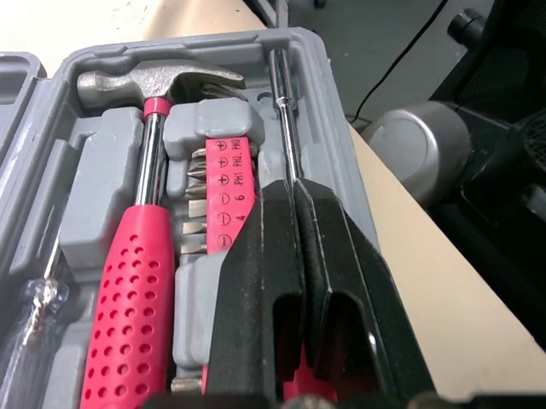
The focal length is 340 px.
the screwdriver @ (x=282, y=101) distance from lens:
0.14 m.
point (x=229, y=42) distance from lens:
0.15 m.
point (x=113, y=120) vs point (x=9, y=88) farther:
Point (x=9, y=88).
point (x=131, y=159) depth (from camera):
0.12 m.
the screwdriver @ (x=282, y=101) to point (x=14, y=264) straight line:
0.11 m.
